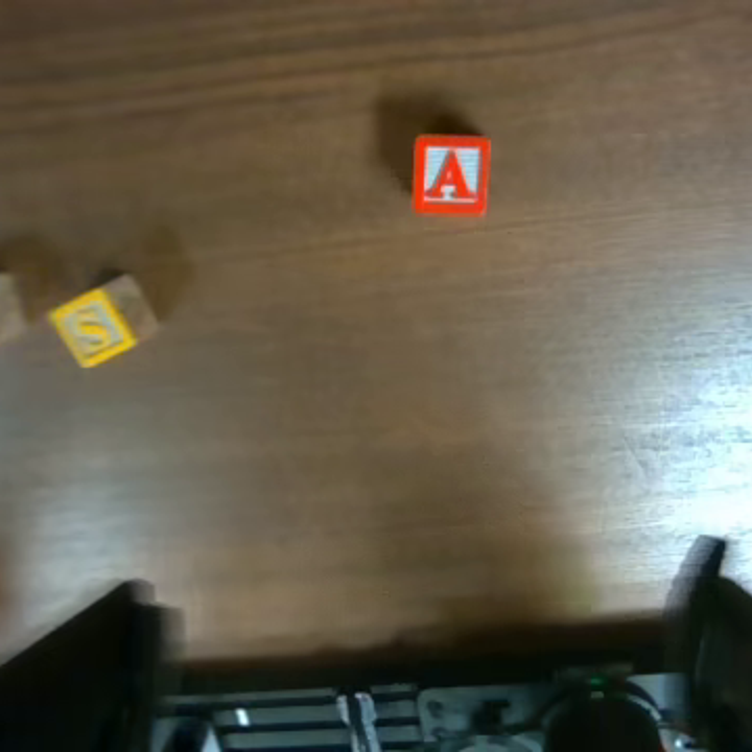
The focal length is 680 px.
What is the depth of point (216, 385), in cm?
35.7
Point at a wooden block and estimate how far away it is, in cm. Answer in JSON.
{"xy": [105, 322], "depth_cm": 32.1}
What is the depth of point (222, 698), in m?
0.413
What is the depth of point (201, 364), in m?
0.354
